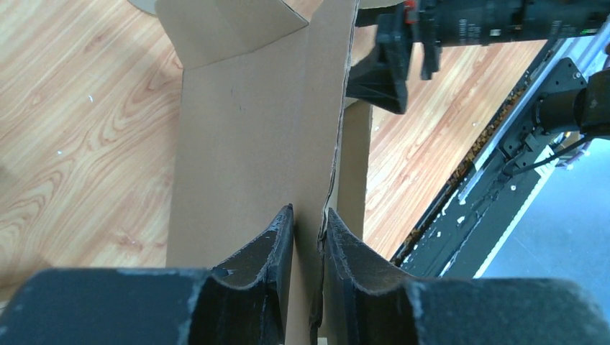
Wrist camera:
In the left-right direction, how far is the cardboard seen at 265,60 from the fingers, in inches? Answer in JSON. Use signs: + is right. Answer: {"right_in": -1.1}
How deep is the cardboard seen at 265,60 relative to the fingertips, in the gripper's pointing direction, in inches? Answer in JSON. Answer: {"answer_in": 3.9}
